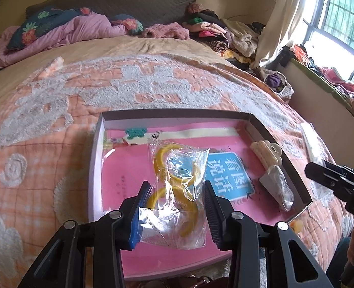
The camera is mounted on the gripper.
Which of the pink-lined tray at column 97, row 168 or the blue card at column 229, row 174 is the shorter distance from the camera? Answer in JSON.
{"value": "pink-lined tray"}
Which is closer: point column 98, row 44, point column 247, row 56? Answer in JSON.
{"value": "point column 98, row 44"}
Hey, which is nearer the camera, point column 196, row 52 or point column 268, row 47? Answer in JSON.
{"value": "point column 196, row 52"}
What's the z-distance of point column 297, row 167 from the camera in centimetres? Answer in JSON.
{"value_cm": 26.5}
Estimate how far from the lens point column 72, row 48 is. Give it in centimetres. Answer in JSON.
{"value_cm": 71.0}
Point column 256, row 113: more than 60 cm from the lens or not? Answer in JSON.
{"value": false}
